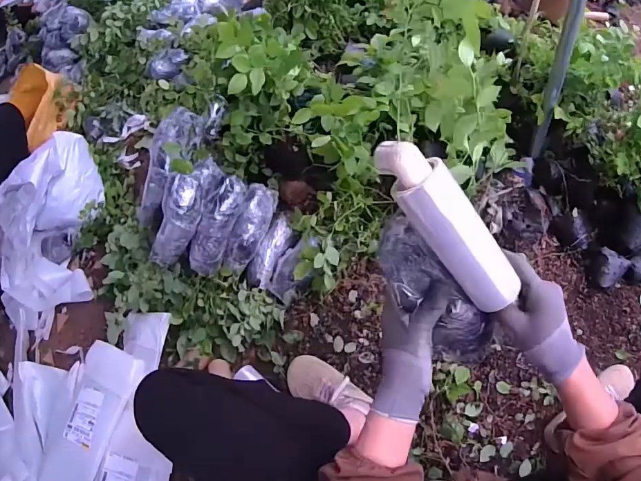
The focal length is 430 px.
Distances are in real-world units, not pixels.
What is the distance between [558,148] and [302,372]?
76.7 centimetres

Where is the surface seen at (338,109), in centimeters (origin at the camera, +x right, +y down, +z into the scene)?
(2.5, -21.2, 67.0)

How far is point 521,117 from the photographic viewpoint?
36.01 inches

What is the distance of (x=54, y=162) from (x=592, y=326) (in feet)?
4.332

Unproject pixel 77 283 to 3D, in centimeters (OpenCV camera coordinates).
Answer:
(-62.4, 11.3, 94.6)

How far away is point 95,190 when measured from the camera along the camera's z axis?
3.483 ft

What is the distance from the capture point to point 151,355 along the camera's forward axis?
2.654ft

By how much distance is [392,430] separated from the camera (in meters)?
0.386

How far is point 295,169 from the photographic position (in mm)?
941

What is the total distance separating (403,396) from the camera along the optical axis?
0.396m

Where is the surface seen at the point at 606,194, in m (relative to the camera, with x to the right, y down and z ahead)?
(0.657, -0.104, 0.823)

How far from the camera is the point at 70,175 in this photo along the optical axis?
3.311 feet

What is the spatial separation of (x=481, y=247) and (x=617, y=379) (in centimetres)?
63.3

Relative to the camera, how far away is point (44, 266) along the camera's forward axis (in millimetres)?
992

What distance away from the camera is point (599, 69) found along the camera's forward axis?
66.7 cm

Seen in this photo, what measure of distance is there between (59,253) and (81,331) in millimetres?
218
